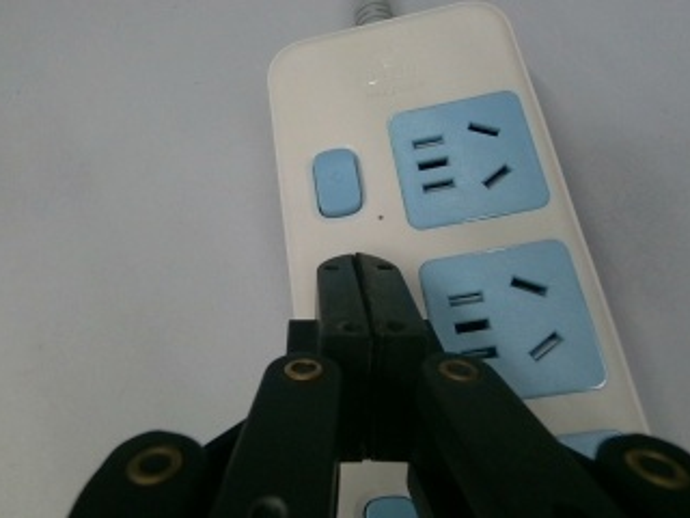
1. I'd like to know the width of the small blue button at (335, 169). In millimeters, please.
11 millimeters
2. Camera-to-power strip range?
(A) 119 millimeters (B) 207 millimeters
A
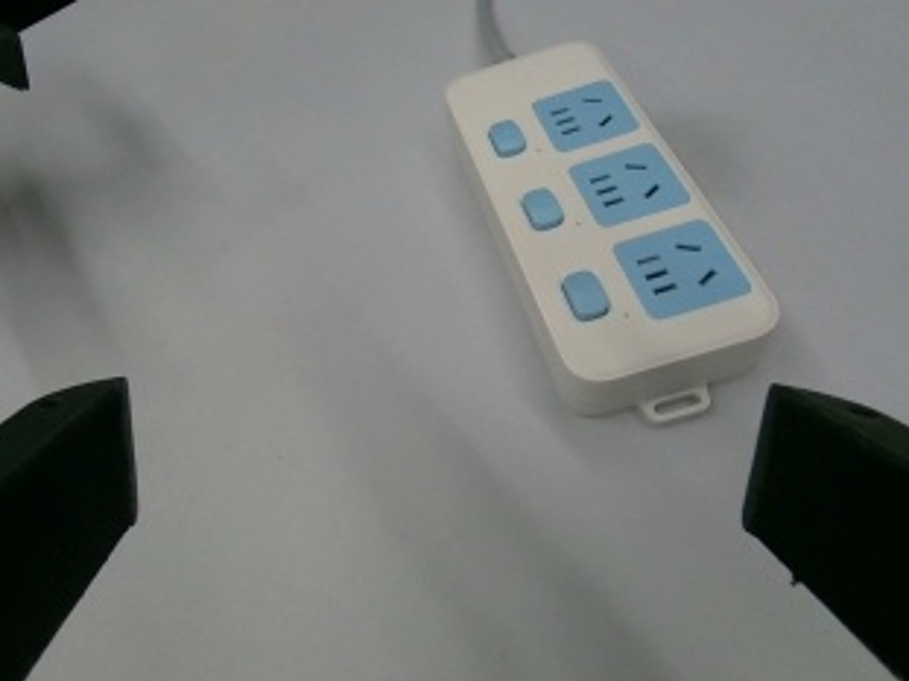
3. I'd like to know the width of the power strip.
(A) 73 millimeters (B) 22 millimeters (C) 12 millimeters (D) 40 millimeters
A
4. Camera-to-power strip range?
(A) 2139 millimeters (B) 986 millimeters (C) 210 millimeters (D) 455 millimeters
C
